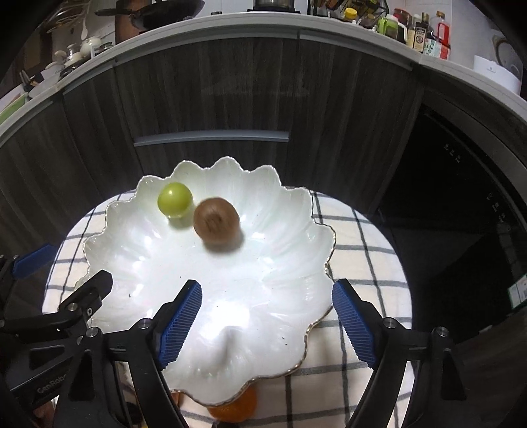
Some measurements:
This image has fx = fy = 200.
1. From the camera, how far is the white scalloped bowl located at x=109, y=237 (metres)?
0.206
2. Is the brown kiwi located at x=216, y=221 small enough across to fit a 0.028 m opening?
no
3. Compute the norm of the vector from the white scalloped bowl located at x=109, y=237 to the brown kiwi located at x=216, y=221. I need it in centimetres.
15.1
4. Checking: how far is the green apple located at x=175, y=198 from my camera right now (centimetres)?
23.7
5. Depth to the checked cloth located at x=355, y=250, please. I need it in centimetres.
26.4
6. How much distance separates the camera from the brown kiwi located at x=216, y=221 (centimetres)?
22.1
